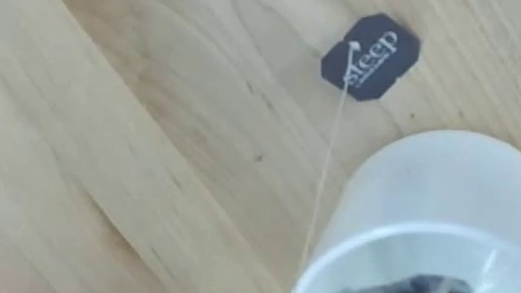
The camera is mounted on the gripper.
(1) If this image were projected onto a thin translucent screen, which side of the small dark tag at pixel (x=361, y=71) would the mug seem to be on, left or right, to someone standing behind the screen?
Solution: left
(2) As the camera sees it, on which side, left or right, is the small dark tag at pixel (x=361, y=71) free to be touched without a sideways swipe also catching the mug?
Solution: left
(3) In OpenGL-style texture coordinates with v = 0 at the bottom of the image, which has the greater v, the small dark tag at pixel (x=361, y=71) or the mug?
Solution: the small dark tag
